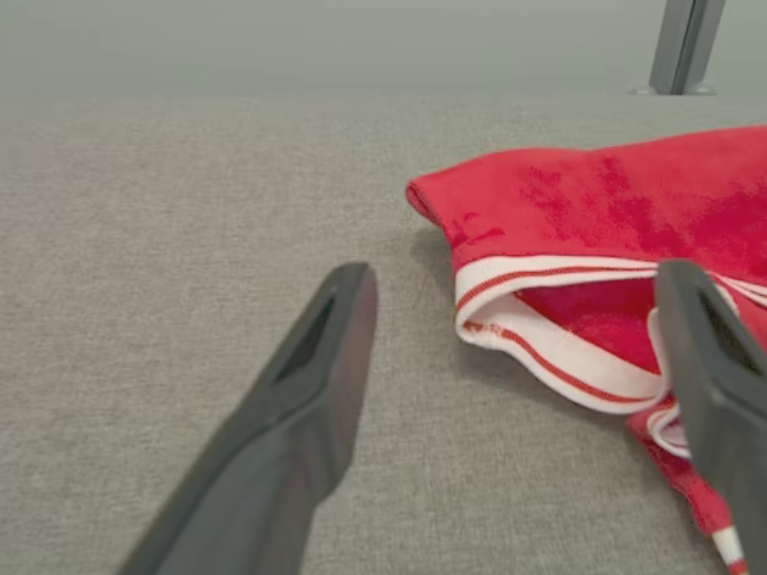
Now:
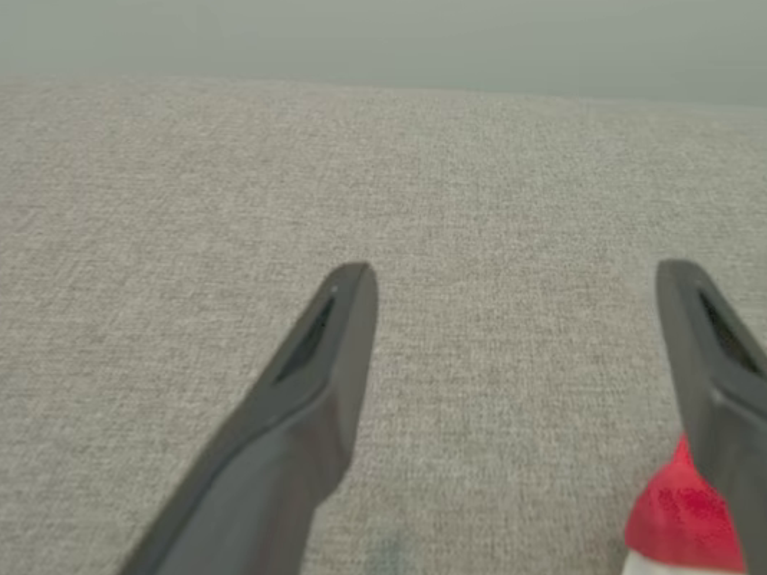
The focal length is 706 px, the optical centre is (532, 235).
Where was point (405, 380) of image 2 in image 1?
[252, 313]
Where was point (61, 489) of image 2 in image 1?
[3, 401]
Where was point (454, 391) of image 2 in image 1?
[287, 318]
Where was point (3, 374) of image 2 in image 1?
out of view
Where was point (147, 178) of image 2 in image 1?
[45, 186]
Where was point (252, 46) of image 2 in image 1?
[134, 61]
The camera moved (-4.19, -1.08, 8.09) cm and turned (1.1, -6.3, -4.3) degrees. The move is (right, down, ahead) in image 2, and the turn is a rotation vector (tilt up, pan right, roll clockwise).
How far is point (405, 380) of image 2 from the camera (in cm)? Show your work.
Match in image 1: (252, 313)
Lens distortion: small
Without the rotation = (252, 313) rotated by (-1.1, 6.3, 4.3) degrees = (333, 306)
Parallax in y = 306 - 380 = -74 px
Pixels from centre = 306 - 235 = 71 px
Depth = (focal length · move down - pixels from centre · move ahead) / parallax = (706 · (-1.08) - 71 · 8.09) / (-74) = (-762.48 - 574.39) / (-74) = -1336.87 / (-74) = 18.1 cm
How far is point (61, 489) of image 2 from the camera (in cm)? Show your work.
Match in image 1: (3, 401)
Lens distortion: too large to triangulate
Estimated depth ≈ 14.8 cm
